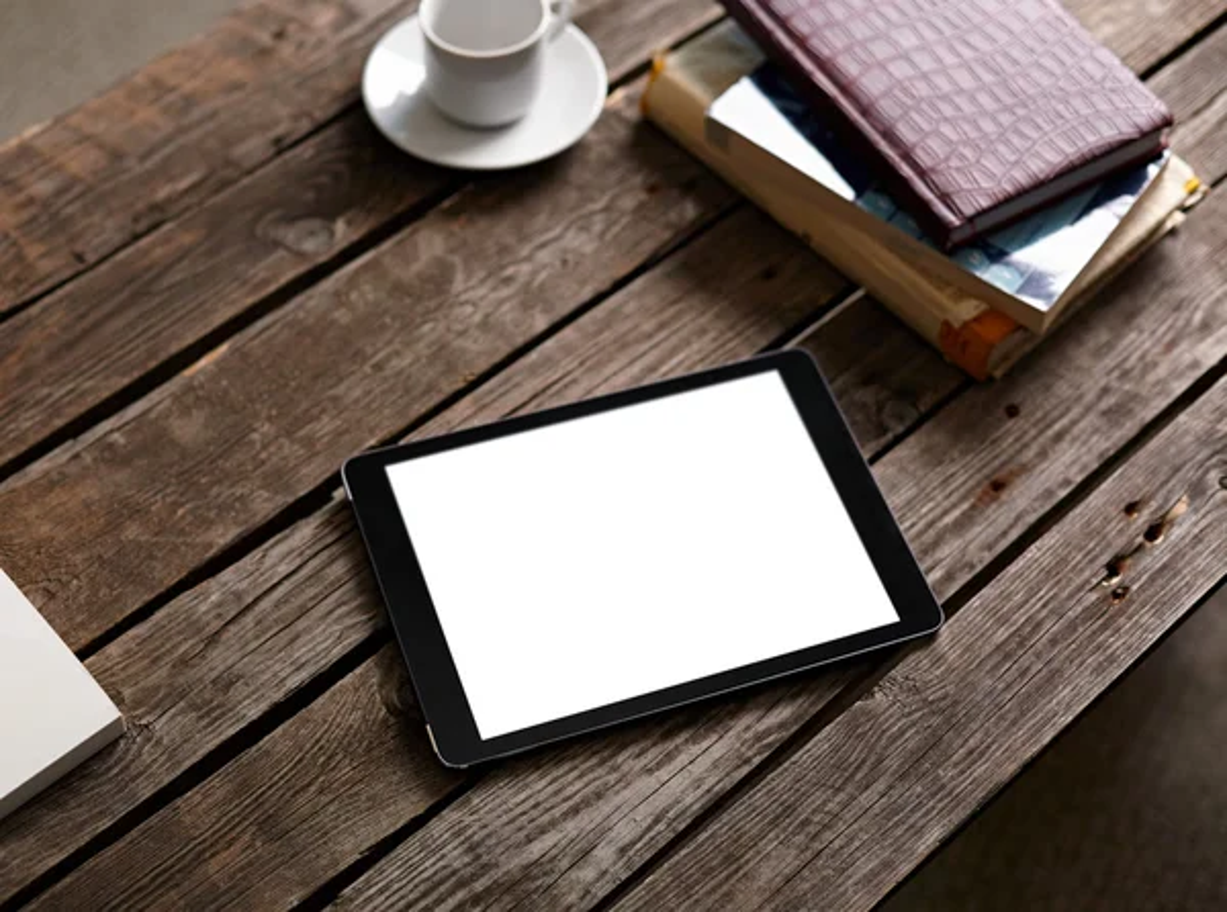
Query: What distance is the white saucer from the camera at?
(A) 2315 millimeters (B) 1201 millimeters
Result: (B) 1201 millimeters
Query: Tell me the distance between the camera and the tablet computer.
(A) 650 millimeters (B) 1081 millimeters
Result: (B) 1081 millimeters
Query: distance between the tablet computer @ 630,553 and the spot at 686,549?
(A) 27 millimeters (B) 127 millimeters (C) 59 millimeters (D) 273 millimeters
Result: (A) 27 millimeters
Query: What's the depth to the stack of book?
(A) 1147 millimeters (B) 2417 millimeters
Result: (A) 1147 millimeters
